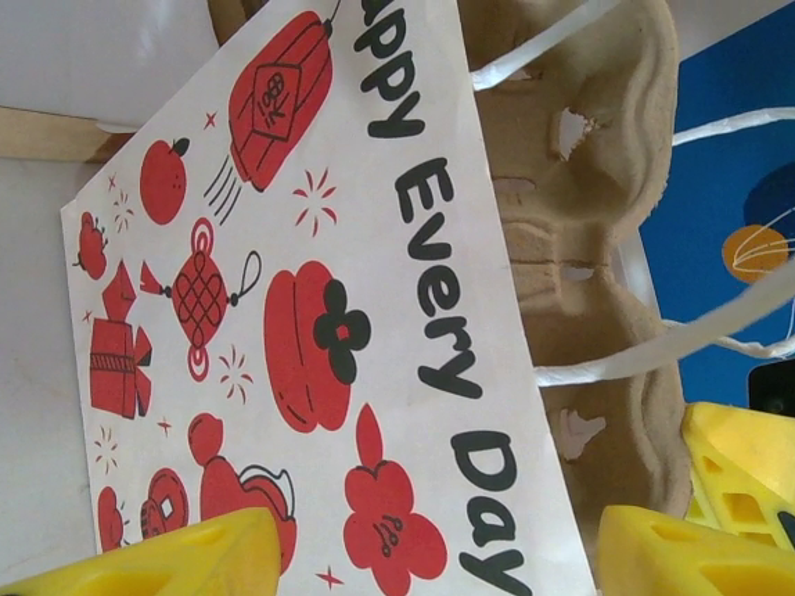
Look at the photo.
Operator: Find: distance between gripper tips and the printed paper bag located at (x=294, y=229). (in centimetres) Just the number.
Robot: 11
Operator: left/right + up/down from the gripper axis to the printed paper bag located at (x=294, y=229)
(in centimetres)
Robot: left: 4 / up: 3
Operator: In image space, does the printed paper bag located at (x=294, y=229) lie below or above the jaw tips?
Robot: above
